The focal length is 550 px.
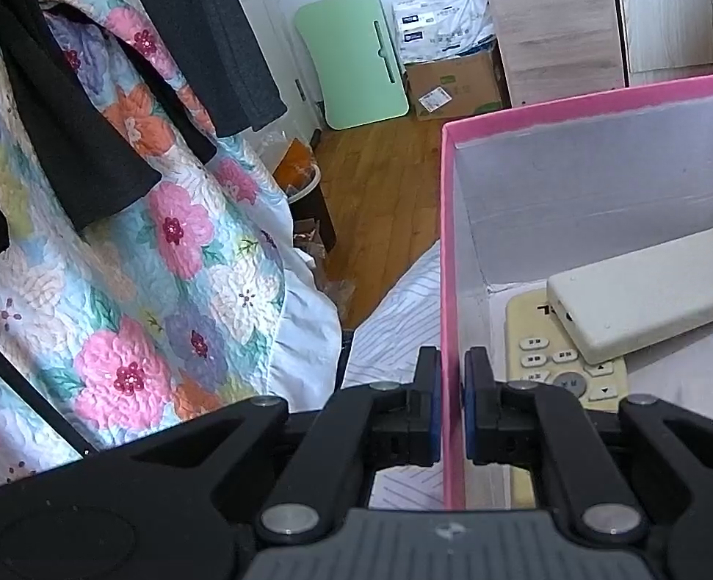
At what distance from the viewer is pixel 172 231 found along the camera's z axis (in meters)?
0.93

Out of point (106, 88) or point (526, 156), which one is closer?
point (526, 156)

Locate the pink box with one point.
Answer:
(625,98)

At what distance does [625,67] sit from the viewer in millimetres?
1687

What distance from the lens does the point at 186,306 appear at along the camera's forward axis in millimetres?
922

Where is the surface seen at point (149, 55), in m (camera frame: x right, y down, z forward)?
(-0.351, -0.367, 0.795)

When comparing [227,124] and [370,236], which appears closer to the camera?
[227,124]

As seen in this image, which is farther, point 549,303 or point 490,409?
point 549,303

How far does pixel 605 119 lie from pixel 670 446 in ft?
0.70

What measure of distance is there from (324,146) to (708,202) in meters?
2.14

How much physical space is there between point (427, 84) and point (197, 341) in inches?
60.51

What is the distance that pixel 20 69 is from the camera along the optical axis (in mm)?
634

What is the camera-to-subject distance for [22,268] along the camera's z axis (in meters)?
0.56

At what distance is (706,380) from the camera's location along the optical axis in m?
0.20

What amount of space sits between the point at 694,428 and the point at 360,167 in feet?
6.71

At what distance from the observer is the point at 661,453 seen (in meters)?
0.07

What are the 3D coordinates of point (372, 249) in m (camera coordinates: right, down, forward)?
(0.048, -0.122, 1.658)

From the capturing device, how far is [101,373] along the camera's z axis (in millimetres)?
651
